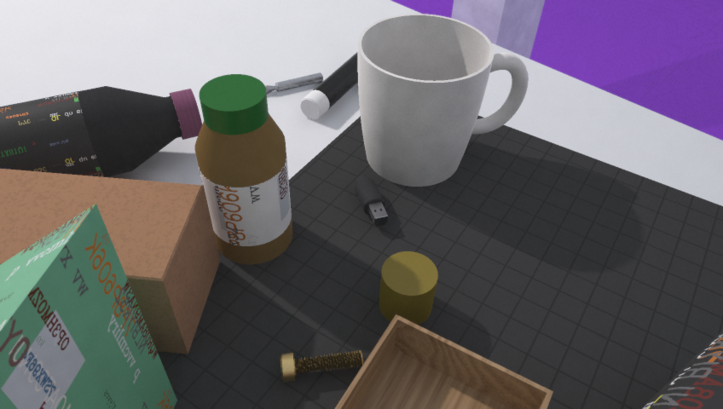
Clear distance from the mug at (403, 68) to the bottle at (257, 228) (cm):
6.1 cm
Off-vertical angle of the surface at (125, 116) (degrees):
45°
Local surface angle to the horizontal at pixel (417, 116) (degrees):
87°
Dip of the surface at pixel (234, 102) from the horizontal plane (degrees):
0°
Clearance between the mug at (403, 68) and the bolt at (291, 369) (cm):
12.3 cm
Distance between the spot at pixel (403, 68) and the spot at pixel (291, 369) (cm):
21.0 cm
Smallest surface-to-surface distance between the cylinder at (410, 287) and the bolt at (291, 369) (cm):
2.6 cm
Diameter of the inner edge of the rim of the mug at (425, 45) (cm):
7.3 cm
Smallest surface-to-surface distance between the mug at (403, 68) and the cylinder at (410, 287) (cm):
7.2 cm
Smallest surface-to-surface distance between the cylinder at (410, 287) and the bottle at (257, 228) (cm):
6.0 cm
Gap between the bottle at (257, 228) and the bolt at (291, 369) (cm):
6.3 cm
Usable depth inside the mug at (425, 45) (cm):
7.6 cm
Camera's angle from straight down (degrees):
45°
